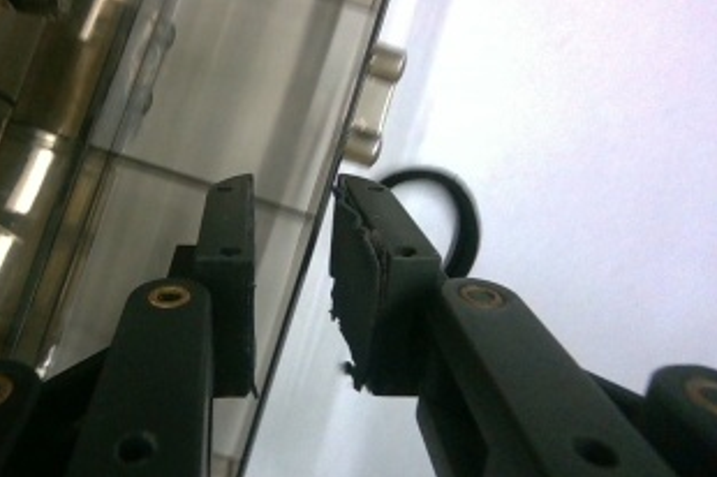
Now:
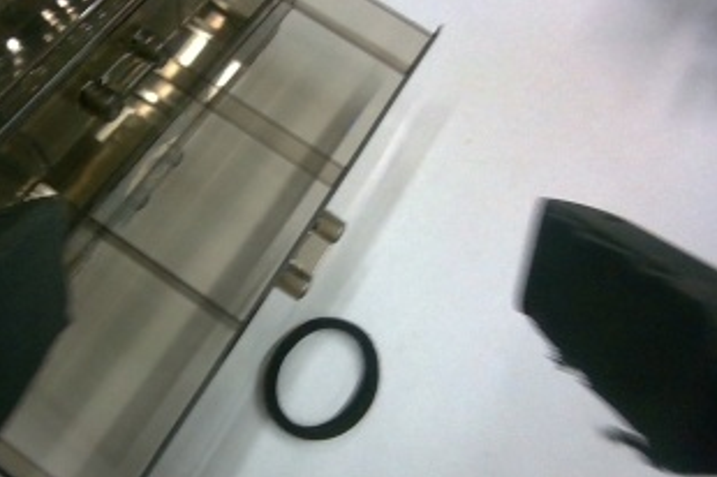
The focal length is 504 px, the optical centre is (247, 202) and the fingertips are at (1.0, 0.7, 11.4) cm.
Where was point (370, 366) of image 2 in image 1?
[464, 216]
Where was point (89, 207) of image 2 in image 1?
[85, 132]
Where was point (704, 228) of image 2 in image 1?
out of view
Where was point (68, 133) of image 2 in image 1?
[22, 49]
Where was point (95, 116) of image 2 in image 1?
[43, 15]
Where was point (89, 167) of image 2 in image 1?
[77, 84]
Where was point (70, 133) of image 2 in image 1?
[24, 47]
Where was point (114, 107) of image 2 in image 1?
out of view
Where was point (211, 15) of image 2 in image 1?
out of view
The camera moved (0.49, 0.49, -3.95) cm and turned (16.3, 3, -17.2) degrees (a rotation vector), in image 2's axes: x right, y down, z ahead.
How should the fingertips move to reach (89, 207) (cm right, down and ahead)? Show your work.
In image 1: (85, 132)
Lens distortion: small
With the camera's turn undone = (85, 132) rotated by (-16.3, -3, 17.2) degrees = (65, 225)
Disparity in x = 65 - 89 = -24 px
Pixels from centre = 65 - 247 = -182 px
Depth = (focal length · move right - pixels from centre · move ahead) / disparity = (504 · 0.49 - (-182) · (-3.95)) / (-24) = (246.96 - 718.9) / (-24) = -471.94 / (-24) = 19.7 cm
Right of the camera = (x - centre x) · depth / focal length = (89 - 247) · 19.7 / 504 = -6.2 cm
Down from the camera = (y - centre y) · depth / focal length = (207 - 202) · 19.7 / 504 = 0.2 cm
Offset = (right, down, depth) - fingertips = (-6.2, 0.2, 19.7) - (1.0, 0.7, 11.4) = (-7.2, -0.5, 8.3) cm
Would closing now pinch that exact spot? no
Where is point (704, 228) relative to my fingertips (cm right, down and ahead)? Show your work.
In image 1: out of view, so can't triangulate
Depth ≈ 25.0 cm
Right of the camera ≈ 22.9 cm
Down from the camera ≈ 1.3 cm
Offset = (right, down, depth) - fingertips = (22.9, 1.3, 25.0) - (1.0, 0.7, 11.4) = (21.9, 0.6, 13.6) cm
Would closing now pinch that exact spot? no
